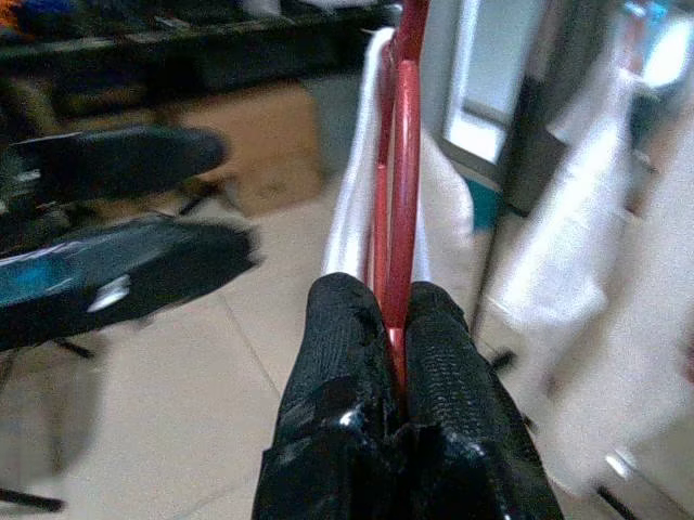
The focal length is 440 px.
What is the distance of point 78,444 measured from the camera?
37.12 inches

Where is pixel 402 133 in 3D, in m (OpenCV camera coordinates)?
(0.011, -0.023, 0.082)

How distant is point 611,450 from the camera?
1.812 feet

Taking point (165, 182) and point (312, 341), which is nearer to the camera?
point (312, 341)

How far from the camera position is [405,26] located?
8.6cm

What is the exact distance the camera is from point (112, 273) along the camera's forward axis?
0.313 feet

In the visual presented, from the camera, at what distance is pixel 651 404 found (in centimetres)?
49.7

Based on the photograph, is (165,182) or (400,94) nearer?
(400,94)

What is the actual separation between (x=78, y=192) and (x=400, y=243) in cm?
13.9

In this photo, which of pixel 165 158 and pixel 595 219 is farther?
pixel 595 219

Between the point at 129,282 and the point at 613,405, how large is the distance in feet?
2.052

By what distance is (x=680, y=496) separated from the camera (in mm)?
823

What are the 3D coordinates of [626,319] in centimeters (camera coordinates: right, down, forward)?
(34.6, 7.9, 53.5)

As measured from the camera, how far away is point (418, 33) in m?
0.087

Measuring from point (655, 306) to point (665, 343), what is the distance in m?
0.042

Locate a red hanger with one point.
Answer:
(401, 161)

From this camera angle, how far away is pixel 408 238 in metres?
0.079
